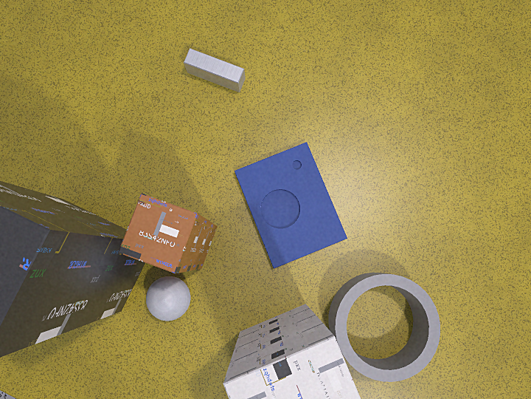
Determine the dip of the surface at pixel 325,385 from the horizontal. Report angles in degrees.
approx. 0°
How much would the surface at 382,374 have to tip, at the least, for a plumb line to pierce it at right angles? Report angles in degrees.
approx. 0°
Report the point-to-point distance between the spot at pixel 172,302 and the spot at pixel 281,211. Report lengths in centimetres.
approx. 14 centimetres
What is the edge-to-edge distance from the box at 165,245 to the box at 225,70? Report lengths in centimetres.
approx. 14 centimetres
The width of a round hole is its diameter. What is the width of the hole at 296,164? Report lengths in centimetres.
approx. 1 centimetre
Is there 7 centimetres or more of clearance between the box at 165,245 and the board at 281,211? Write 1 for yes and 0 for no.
0
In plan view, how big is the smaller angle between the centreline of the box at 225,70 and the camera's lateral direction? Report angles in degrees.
approx. 21°
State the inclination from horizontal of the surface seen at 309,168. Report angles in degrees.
approx. 0°
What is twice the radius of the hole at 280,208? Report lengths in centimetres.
approx. 4 centimetres
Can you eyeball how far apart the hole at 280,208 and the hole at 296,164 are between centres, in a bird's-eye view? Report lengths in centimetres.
approx. 5 centimetres
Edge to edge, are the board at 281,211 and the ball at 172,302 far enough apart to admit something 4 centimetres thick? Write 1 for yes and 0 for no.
1
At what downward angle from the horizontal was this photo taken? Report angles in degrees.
approx. 83°
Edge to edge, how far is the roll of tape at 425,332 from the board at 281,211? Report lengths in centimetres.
approx. 4 centimetres
